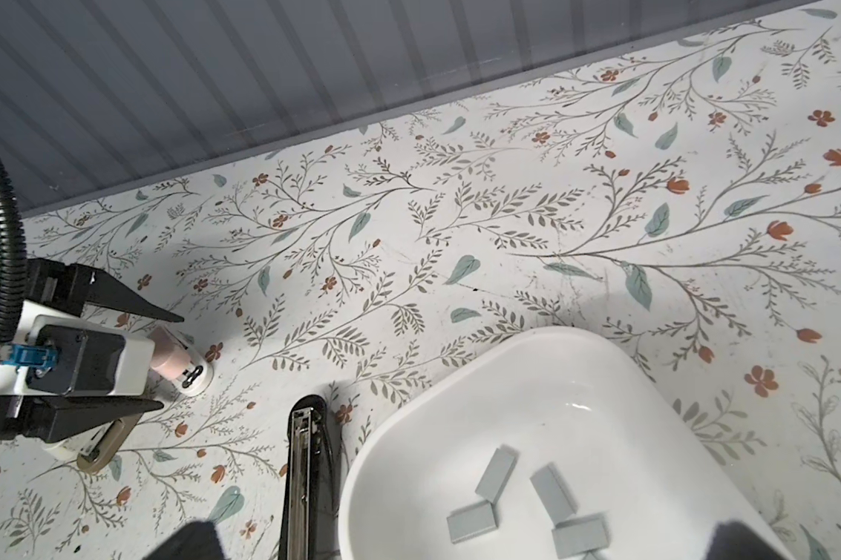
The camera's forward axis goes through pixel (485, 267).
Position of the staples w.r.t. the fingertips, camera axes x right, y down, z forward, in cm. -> (6.2, 8.3, 16.6)
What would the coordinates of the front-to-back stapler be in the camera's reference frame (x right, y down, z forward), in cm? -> (-9.7, 13.3, 29.1)
